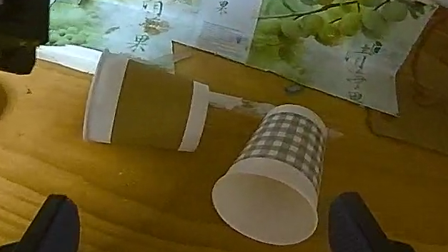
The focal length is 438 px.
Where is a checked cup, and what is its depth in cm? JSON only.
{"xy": [276, 178], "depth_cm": 25.7}
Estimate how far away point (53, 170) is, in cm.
31.1
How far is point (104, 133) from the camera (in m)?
0.30
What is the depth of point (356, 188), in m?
0.34
